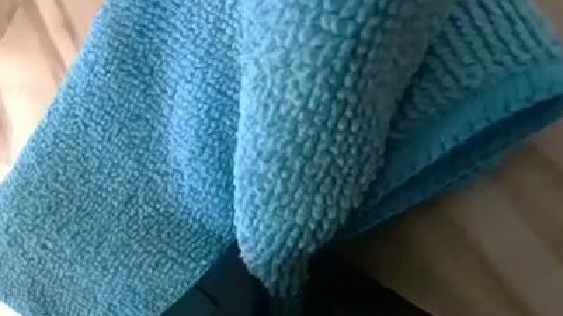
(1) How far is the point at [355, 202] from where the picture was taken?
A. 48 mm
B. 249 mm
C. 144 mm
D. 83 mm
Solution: D.
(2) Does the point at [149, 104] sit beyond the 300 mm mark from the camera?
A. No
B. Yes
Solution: A.
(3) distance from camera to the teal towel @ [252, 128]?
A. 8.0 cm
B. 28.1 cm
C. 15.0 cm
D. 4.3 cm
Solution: A.
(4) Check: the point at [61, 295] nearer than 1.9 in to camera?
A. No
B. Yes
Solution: A.
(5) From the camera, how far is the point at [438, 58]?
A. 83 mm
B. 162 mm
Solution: A.
